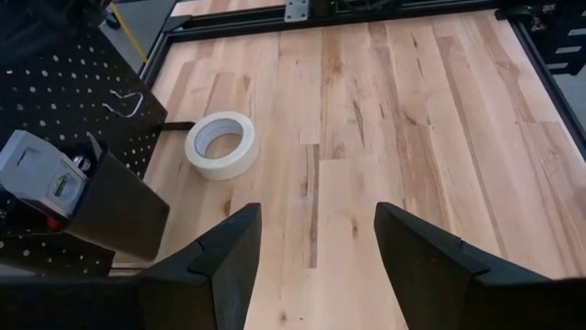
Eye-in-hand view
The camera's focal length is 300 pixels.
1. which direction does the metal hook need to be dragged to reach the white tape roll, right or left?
Right
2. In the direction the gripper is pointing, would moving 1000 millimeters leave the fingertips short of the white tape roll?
Nope
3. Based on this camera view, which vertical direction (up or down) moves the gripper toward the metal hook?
Up
